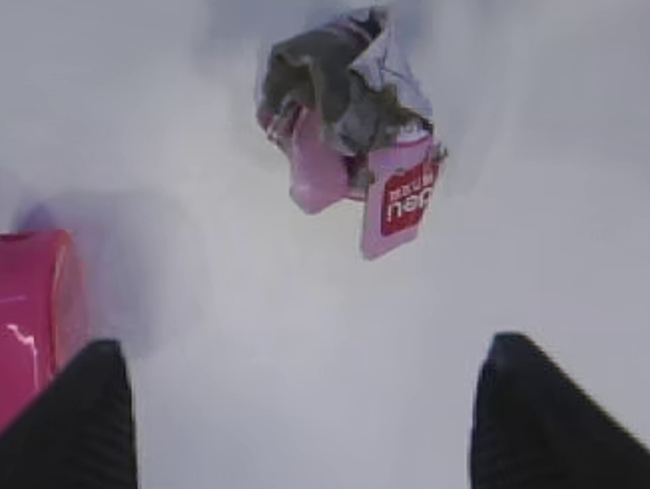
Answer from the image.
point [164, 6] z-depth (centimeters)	20
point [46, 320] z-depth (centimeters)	18
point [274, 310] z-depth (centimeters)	22
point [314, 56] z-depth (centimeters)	19
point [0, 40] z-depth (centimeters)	20
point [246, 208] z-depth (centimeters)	22
